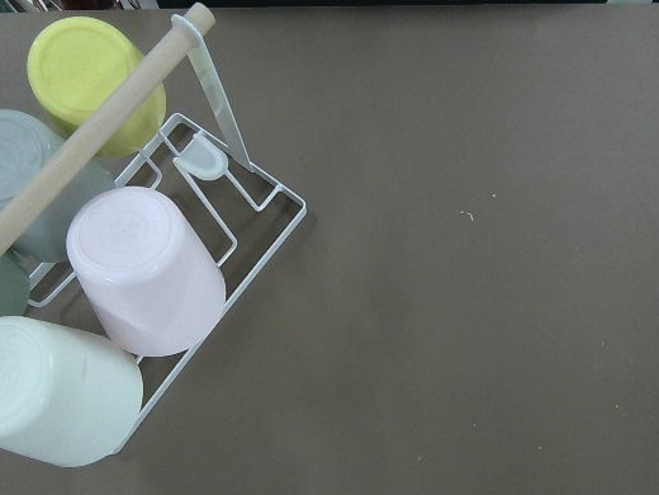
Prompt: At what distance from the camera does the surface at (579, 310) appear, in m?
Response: 0.437 meters

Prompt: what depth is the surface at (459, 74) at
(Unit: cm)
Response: 49.5 centimeters

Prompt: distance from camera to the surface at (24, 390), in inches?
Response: 10.5 inches

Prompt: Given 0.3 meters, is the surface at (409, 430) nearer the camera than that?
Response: no

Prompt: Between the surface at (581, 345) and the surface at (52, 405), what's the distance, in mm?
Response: 351 millimeters

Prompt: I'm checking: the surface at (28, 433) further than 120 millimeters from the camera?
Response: yes

